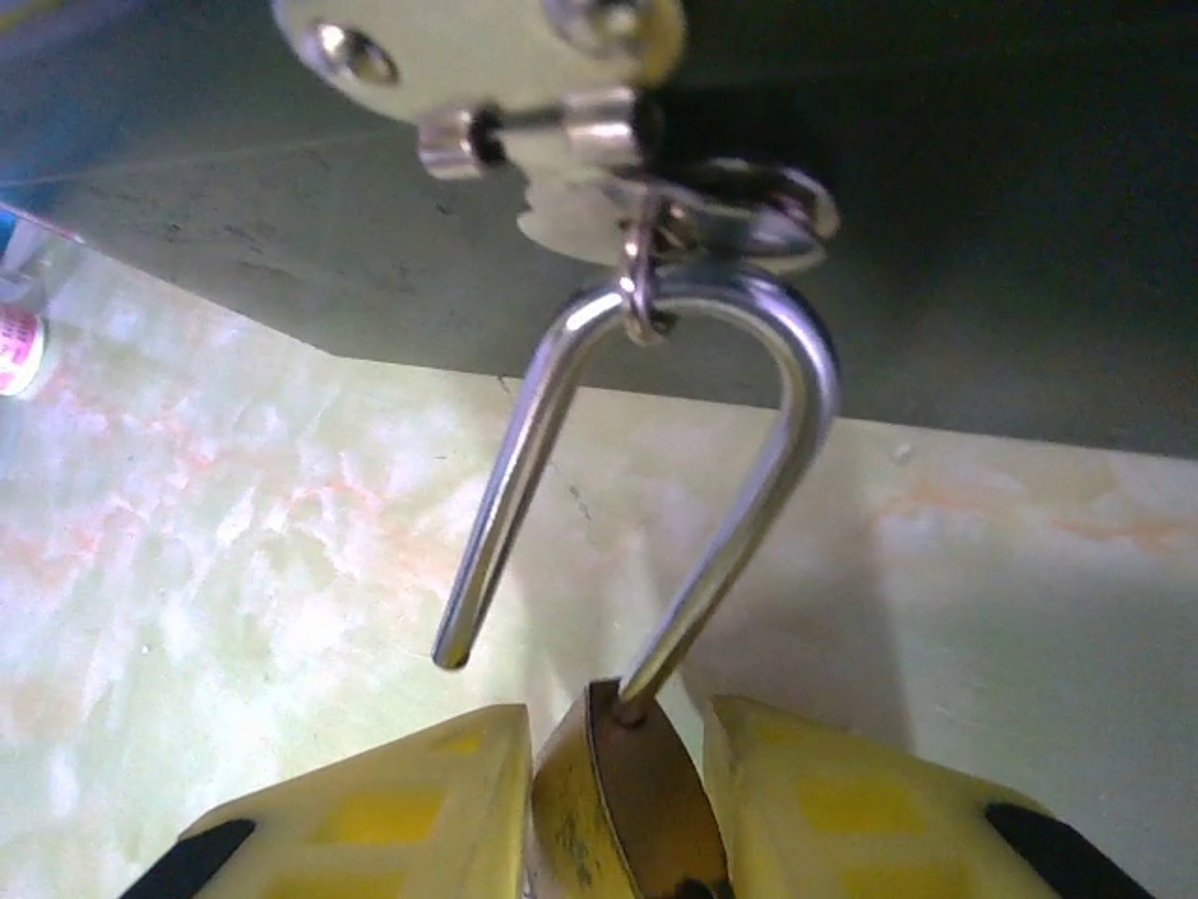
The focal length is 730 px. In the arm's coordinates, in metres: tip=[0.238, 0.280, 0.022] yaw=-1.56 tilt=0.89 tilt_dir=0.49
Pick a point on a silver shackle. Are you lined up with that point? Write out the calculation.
Silver shackle: pixel (774, 480)
Where the gripper would land if it went straight down: (618, 736)
Error right in the image ≈ 0.033 m
Error up in the image ≈ 0.021 m
Image right, in the arm's axes = (cos(yaw), sin(yaw)) = (cos(-1.56), sin(-1.56)) = (0.011, -1.000)
Image up, in the arm's axes = (-sin(yaw), cos(yaw)) = (1.000, 0.011)
Move = error right * image right + error up * image up = 0.033 * (0.011, -1.000) + 0.021 * (1.000, 0.011) = (0.021, -0.033) m
Target = tip + move = (0.238, 0.280) + (0.021, -0.033) = (0.259, 0.247) m
Length of the move = sqrt(0.021^2 + (-0.033)^2) = 0.039 m
Lined up (within 0.02 m)? 0.039 >= 0.02, so no
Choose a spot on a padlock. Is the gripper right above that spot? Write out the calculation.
Padlock: pixel (618, 815)
Where the gripper would land if it went straight down: (618, 736)
Error right in the image ≈ 0.009 m
Error up in the image ≈ -0.007 m
Image right, in the arm's axes = (cos(yaw), sin(yaw)) = (cos(-1.56), sin(-1.56)) = (0.011, -1.000)
Image up, in the arm's axes = (-sin(yaw), cos(yaw)) = (1.000, 0.011)
Move = error right * image right + error up * image up = 0.009 * (0.011, -1.000) + (-0.007) * (1.000, 0.011) = (-0.007, -0.009) m
Target = tip + move = (0.238, 0.280) + (-0.007, -0.009) = (0.231, 0.271) m
Length of the move = sqrt((-0.007)^2 + (-0.009)^2) = 0.011 m
Lined up (within 0.02 m)? 0.011 < 0.02, so yes
